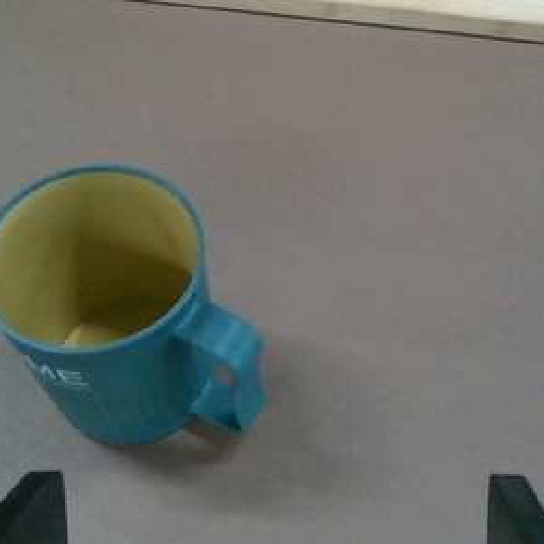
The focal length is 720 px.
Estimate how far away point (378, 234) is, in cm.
39.1
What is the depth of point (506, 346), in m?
0.354
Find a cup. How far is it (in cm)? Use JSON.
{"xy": [91, 282], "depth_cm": 33.0}
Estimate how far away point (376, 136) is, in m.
0.434
